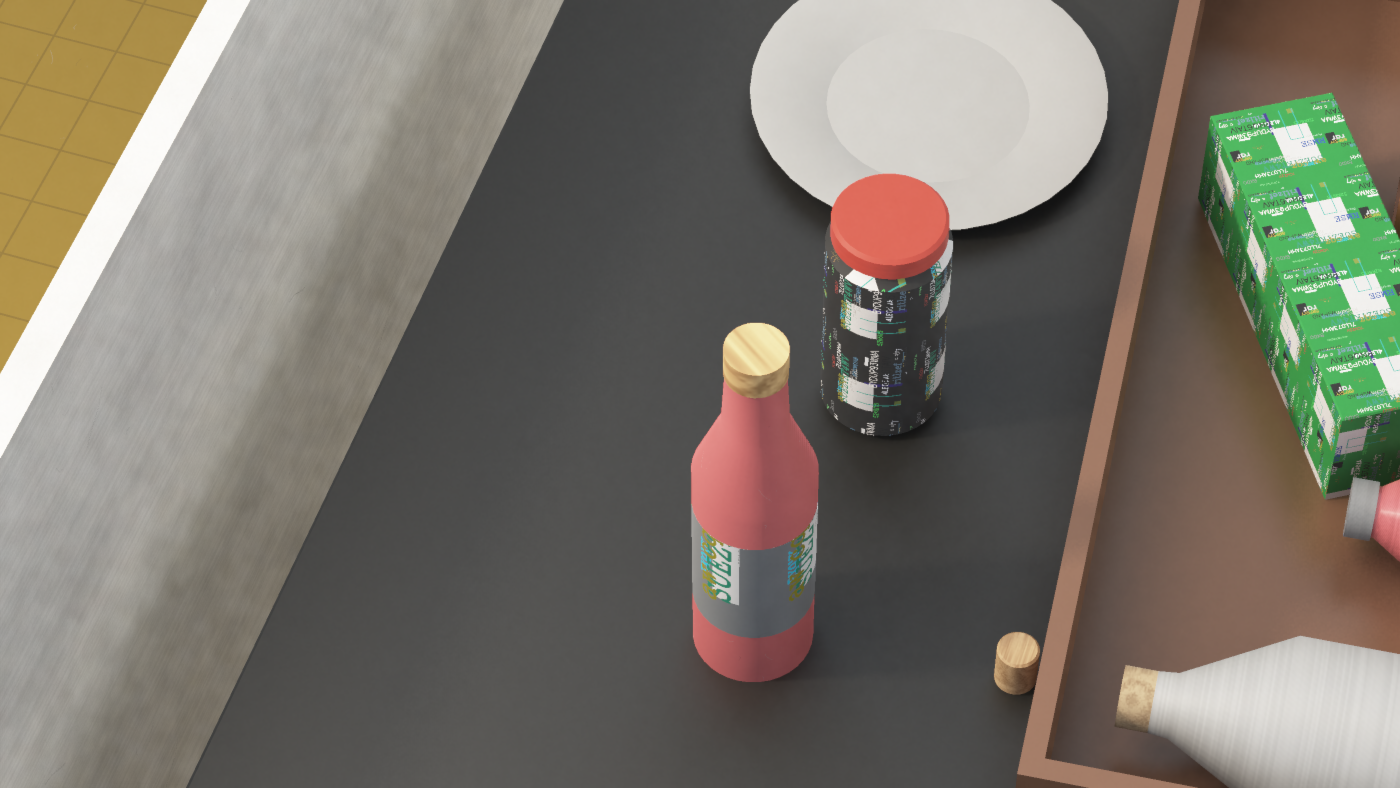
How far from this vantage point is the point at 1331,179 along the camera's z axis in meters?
2.00

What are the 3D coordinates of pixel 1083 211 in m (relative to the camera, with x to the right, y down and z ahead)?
(0.207, -0.099, 2.080)

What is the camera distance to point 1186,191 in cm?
208.5

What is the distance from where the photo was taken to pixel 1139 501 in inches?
77.24

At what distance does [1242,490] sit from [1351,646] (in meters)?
0.16

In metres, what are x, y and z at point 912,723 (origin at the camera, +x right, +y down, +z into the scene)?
(0.104, 0.161, 1.886)

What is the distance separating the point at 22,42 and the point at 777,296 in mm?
1187

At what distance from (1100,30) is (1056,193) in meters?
0.12

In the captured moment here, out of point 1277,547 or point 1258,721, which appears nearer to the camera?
point 1258,721

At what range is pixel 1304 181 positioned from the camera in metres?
2.00

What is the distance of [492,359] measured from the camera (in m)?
2.02

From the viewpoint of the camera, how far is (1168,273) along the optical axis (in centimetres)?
205.1

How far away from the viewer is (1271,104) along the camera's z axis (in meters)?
2.03

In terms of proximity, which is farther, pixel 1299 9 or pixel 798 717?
pixel 1299 9

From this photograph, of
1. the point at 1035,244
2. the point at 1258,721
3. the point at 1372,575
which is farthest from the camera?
the point at 1035,244

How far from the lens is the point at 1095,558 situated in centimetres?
194.1

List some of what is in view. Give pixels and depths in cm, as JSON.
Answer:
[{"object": "plate", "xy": [932, 99], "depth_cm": 212.3}, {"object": "box", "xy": [1313, 278], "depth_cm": 196.0}]

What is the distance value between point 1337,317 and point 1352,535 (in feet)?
0.37
